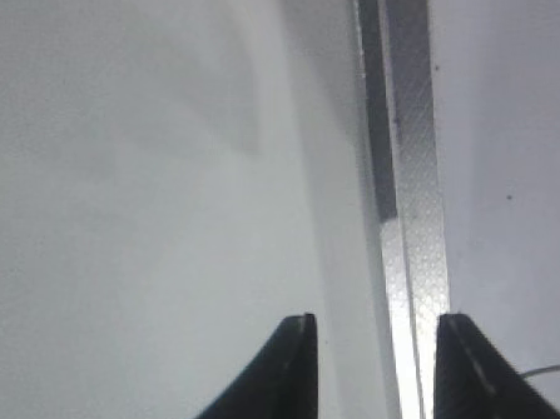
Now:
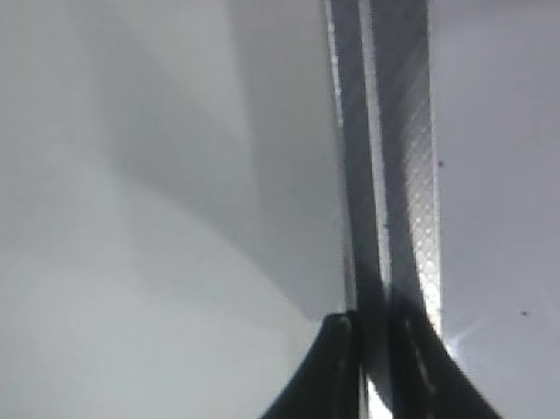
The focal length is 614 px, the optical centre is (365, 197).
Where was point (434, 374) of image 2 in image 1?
on the gripper
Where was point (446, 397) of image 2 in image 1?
on the gripper
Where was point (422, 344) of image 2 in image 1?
on the gripper
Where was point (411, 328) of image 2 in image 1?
on the gripper
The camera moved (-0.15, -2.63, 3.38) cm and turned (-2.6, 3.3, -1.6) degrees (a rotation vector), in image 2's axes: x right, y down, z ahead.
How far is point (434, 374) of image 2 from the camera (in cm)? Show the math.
Same point in image 1: it moves with the camera, so can't triangulate
Estimated depth: about 9.2 cm
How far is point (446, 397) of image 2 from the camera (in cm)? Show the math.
Same point in image 1: it moves with the camera, so can't triangulate
Estimated depth: about 8.6 cm
